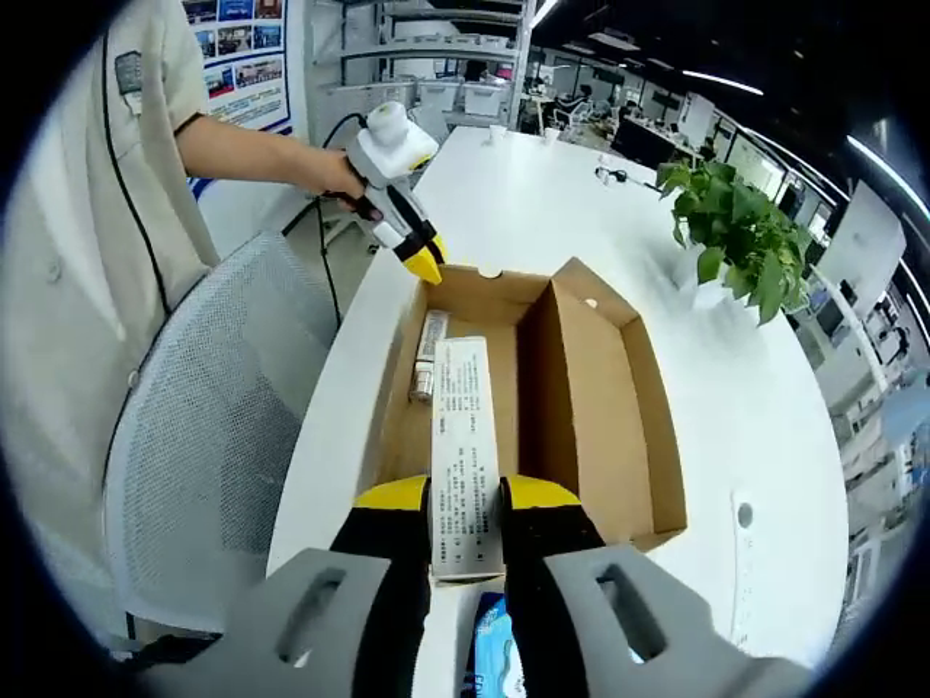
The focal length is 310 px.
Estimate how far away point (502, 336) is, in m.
0.403
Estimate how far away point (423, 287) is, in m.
0.350
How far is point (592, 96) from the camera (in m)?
4.149
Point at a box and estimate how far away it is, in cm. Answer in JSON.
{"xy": [596, 393], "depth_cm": 28.4}
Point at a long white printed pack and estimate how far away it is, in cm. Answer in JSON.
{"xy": [465, 436], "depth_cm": 12.1}
